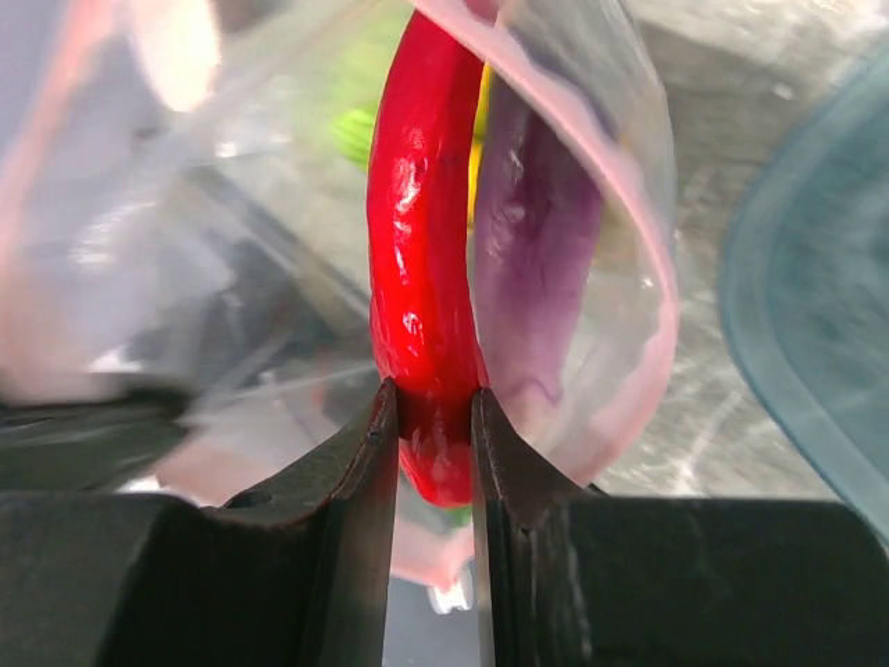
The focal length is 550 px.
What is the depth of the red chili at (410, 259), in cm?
12.7
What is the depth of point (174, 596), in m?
0.04
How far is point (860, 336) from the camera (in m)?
0.26
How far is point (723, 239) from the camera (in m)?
0.28
